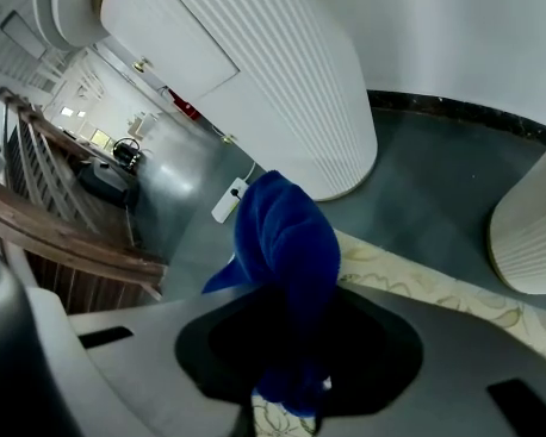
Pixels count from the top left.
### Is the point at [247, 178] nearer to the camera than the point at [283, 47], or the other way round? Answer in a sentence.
Checking the point at [283, 47] against the point at [247, 178], the one with less depth is the point at [283, 47].

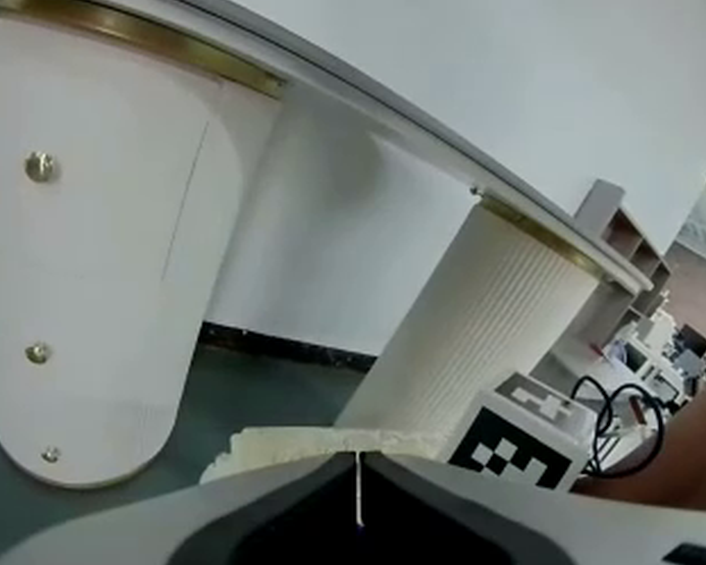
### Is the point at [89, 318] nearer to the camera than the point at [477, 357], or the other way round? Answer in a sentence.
Checking the point at [477, 357] against the point at [89, 318], the one with less depth is the point at [89, 318].

